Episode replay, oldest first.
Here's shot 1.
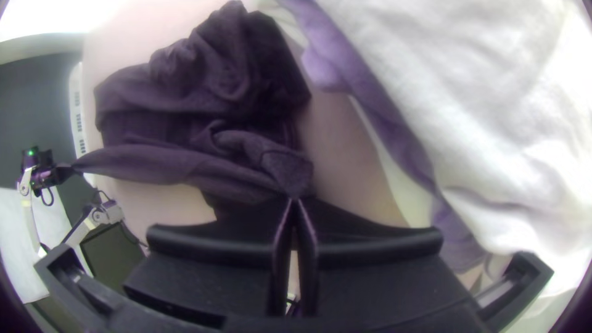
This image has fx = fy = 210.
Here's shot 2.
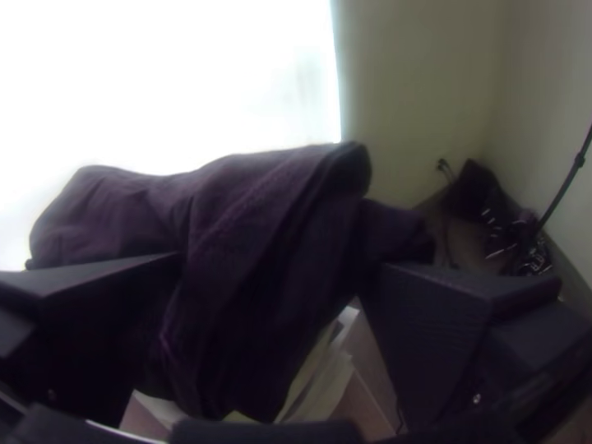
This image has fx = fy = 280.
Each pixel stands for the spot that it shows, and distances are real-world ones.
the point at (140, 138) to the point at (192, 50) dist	8.4 inches
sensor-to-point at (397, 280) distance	3.1 inches
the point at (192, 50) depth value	17.3 inches
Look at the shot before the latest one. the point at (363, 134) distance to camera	7.9 inches
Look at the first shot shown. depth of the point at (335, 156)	8.5 inches
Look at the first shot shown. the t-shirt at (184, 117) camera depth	9.3 inches
